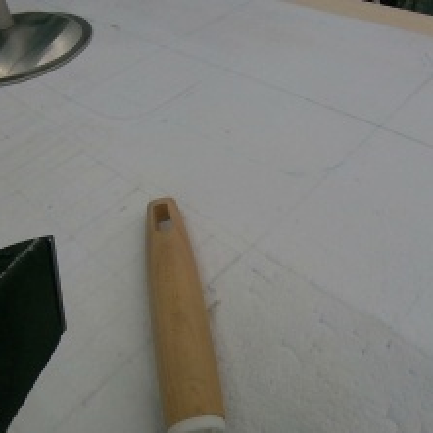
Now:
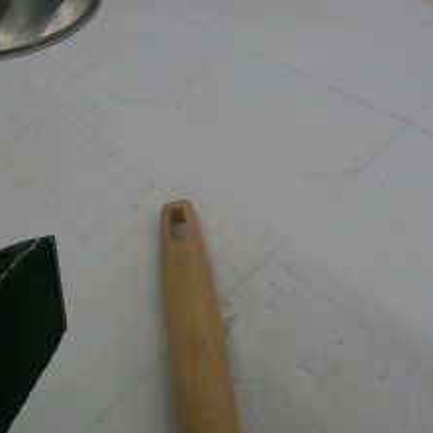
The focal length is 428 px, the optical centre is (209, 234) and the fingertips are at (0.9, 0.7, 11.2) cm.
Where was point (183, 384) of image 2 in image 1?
[166, 357]
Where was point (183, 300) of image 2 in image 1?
[166, 282]
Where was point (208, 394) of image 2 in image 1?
[191, 365]
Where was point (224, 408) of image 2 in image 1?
[207, 377]
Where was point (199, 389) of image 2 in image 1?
[181, 360]
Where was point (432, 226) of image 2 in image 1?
[406, 214]
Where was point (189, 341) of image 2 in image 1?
[172, 318]
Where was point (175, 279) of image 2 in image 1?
[159, 265]
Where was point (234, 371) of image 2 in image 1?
[218, 351]
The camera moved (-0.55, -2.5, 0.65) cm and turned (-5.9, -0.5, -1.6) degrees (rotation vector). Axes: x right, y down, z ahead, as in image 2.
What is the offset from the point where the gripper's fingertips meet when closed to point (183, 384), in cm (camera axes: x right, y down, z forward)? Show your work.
Same point in image 1: (166, 357)
Lens distortion: small
With the camera's turn undone = (166, 357) rotated by (5.9, 0.5, 1.6) degrees = (168, 309)
Shift in y = 309 - 384 = -75 px
Pixels from centre = 309 - 234 = 75 px
Depth = (focal length × move down - pixels from centre × move ahead) / shift = (428 × (-2.5) - 75 × 0.65) / (-75) = (-1070 - 48.75) / (-75) = -1118.75 / (-75) = 14.9 cm
Right of the camera = (x - centre x) × depth / focal length = (183 - 209) × 14.9 / 428 = -0.9 cm
Down from the camera = (y - centre y) × depth / focal length = (384 - 234) × 14.9 / 428 = 5.2 cm
From the fingertips = (right, down, depth) - fingertips = (-0.9, 5.2, 14.9) - (0.9, 0.7, 11.2) = (-1.8, 4.5, 3.7) cm
Between the fingers? no
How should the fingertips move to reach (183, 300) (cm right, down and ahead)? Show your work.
Same point in image 1: (166, 282)
Lens distortion: small
With the camera's turn undone = (166, 282) rotated by (5.9, 0.5, 1.6) degrees = (169, 237)
Shift in y = 237 - 300 = -63 px
Pixels from centre = 237 - 234 = 3 px
Depth = (focal length × move down - pixels from centre × move ahead) / shift = (428 × (-2.5) - 3 × 0.65) / (-63) = (-1070 - 1.95) / (-63) = -1071.95 / (-63) = 17.0 cm
Right of the camera = (x - centre x) × depth / focal length = (183 - 209) × 17.0 / 428 = -1.0 cm
Down from the camera = (y - centre y) × depth / focal length = (300 - 234) × 17.0 / 428 = 2.6 cm
From the fingertips = (right, down, depth) - fingertips = (-1.0, 2.6, 17.0) - (0.9, 0.7, 11.2) = (-1.9, 1.9, 5.8) cm
Between the fingers? no
